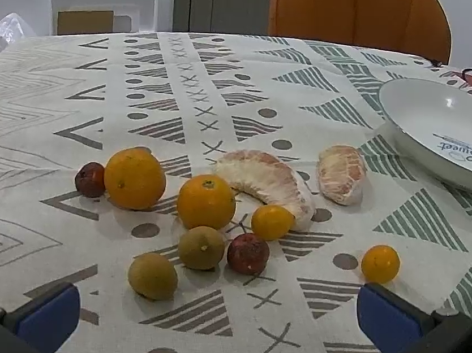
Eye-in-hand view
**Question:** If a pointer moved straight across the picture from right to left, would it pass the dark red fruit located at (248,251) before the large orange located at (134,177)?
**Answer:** Yes

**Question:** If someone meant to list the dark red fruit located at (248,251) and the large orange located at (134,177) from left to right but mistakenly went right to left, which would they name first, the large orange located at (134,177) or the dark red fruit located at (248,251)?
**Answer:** The dark red fruit

